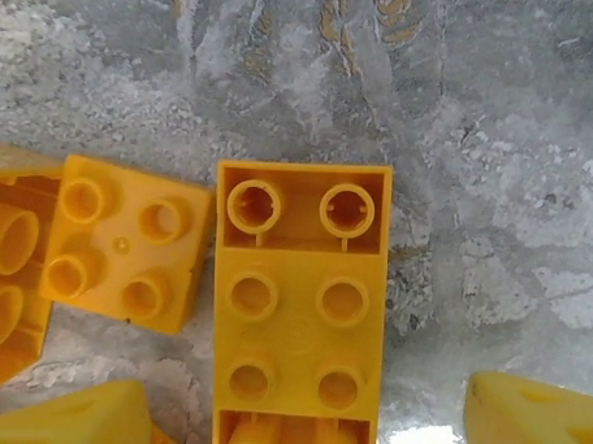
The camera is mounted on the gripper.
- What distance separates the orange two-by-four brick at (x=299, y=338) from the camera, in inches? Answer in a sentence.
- It's about 3.7 inches away.
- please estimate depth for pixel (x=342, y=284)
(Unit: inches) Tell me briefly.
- Approximately 3.7 inches.
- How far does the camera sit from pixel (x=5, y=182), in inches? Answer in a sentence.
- It's roughly 3.6 inches from the lens.
